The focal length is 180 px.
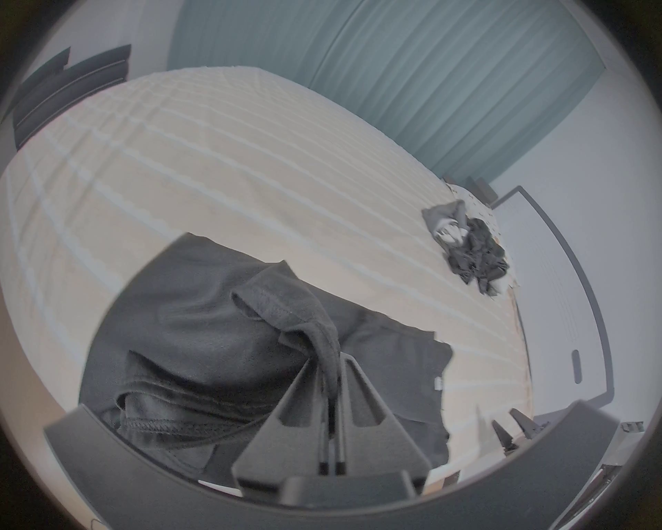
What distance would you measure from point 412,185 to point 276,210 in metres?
0.59

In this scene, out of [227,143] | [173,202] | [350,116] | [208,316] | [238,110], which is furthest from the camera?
[350,116]

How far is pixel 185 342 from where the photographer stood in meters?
0.11

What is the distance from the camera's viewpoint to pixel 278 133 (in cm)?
34.9

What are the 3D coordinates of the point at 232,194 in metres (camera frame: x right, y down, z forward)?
(-0.131, -0.095, 0.215)

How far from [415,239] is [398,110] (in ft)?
4.23

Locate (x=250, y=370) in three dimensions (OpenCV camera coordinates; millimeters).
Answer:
(-63, 84, 123)

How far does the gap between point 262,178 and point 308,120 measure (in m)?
0.40

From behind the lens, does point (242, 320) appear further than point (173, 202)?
No

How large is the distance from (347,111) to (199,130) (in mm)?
954

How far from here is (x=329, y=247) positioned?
25.4 centimetres

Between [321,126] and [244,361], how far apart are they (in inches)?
25.75

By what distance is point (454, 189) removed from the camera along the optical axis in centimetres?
104.9

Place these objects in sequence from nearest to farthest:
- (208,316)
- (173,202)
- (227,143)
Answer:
(208,316) → (173,202) → (227,143)

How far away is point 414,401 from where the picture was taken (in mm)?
175

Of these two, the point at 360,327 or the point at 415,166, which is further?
the point at 415,166

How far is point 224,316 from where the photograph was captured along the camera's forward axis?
13.5 cm

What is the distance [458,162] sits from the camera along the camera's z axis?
1204 millimetres

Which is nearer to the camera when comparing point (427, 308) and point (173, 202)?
point (173, 202)

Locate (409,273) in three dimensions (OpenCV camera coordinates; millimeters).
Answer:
(151, 15, 323)

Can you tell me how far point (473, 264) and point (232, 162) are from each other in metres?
0.64

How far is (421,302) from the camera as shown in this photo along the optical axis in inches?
11.77

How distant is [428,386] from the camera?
196mm
